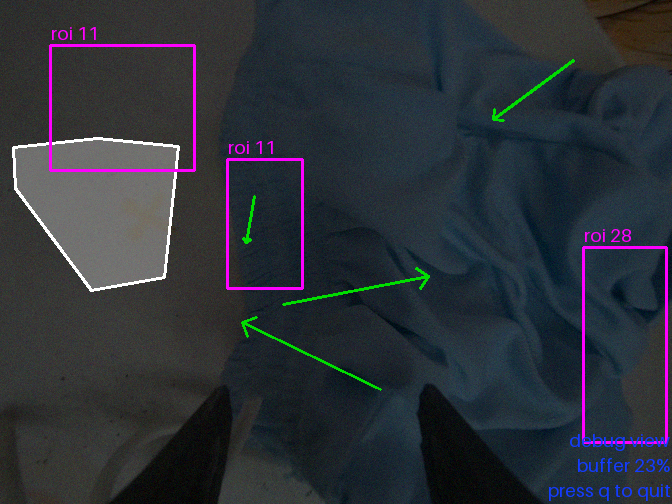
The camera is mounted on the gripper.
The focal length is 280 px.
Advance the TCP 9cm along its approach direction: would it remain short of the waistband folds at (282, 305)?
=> no
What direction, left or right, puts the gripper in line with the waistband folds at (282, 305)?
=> left
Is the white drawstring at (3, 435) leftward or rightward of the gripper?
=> left
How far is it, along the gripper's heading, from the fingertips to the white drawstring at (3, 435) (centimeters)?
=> 0.9cm
